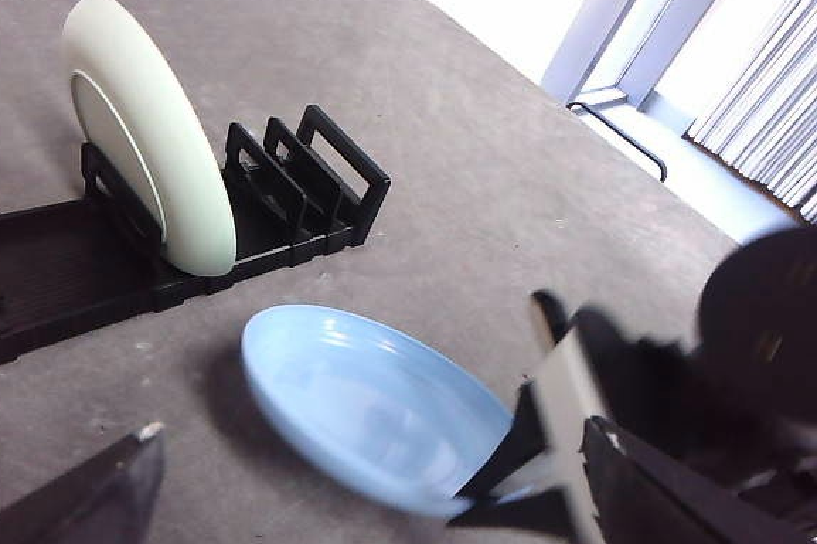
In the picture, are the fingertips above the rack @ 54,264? No
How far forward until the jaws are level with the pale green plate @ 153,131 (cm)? 26.7 cm
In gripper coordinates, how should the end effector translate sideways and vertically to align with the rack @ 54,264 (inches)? 9.3 in left; 3.2 in down
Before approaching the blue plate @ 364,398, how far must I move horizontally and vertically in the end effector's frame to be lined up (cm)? 0.8 cm left; 16.2 cm down
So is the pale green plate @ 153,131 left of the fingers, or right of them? Left
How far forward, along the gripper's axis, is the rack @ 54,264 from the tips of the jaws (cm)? 34.6 cm
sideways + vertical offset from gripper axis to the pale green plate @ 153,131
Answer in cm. 12.6 cm left; 2.5 cm up
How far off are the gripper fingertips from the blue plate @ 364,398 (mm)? 333 mm
